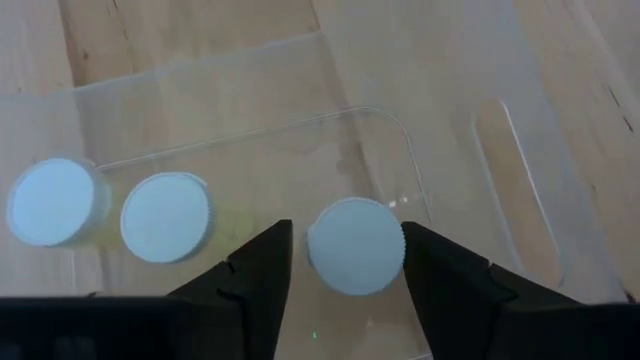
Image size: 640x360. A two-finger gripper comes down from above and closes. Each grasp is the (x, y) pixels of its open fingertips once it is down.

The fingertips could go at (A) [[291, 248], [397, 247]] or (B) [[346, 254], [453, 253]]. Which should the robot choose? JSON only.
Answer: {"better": "A", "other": "finger_hits_object"}

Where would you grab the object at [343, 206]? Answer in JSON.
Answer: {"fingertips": [[281, 246], [408, 247]]}

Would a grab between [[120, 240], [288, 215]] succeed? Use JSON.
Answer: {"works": true}

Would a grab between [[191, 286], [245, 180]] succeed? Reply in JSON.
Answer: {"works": true}

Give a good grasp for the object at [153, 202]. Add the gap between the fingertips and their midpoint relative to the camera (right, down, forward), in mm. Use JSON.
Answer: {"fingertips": [[186, 292], [220, 163]], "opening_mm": 49, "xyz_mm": [-44, 16, 122]}

